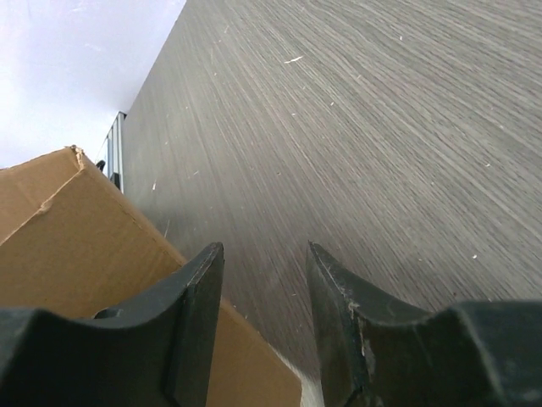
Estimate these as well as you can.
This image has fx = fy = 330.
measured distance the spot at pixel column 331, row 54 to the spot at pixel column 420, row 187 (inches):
5.8
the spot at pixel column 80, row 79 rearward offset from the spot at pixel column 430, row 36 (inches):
20.2
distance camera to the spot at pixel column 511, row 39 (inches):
6.7
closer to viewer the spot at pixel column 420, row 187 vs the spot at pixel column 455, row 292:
spot at pixel column 455, row 292
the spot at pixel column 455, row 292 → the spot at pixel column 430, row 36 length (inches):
6.1
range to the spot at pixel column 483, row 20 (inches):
7.2
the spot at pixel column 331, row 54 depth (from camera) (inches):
10.8
